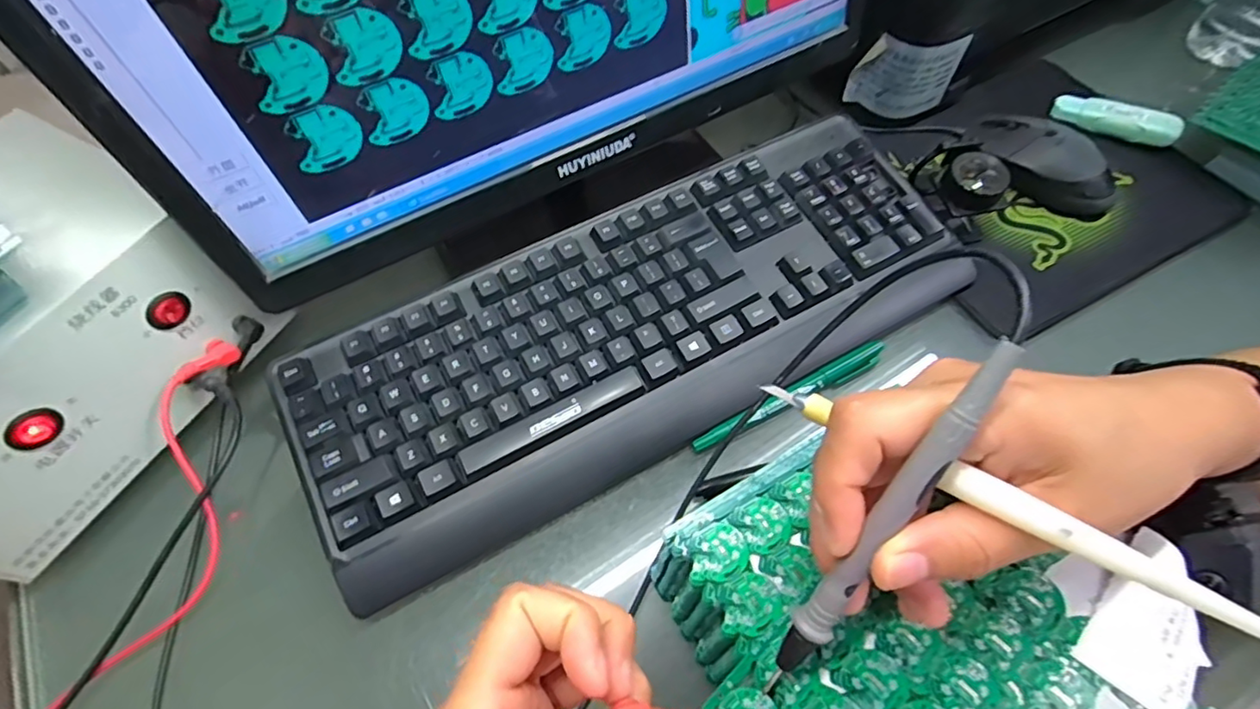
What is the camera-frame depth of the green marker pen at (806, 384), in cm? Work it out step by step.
Opposite edges: (692, 448), (884, 347)
Actual size parallel to the image plane ≈ 13.6 cm
Size in the image = √((884 - 692)² + (448 - 347)²) = 217 px
Focal length ≈ 590 px
Distance = focal length × actual size / size in the image = 590 × 13.6 / 217 = 37.0 cm
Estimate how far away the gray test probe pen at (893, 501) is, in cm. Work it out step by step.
Opposite edges: (1019, 346), (769, 684)
Actual size parallel to the image plane ≈ 13.1 cm
Size in the image = √((1019 - 769)² + (684 - 346)²) = 420 px
Distance = focal length × actual size / size in the image = 590 × 13.1 / 420 = 18.4 cm
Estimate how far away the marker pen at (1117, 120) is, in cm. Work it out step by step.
Opposite edges: (1052, 104), (1182, 134)
Actual size parallel to the image plane ≈ 10.6 cm
Size in the image = √((1182 - 1052)² + (134 - 104)²) = 133 px
Distance = focal length × actual size / size in the image = 590 × 10.6 / 133 = 47.0 cm
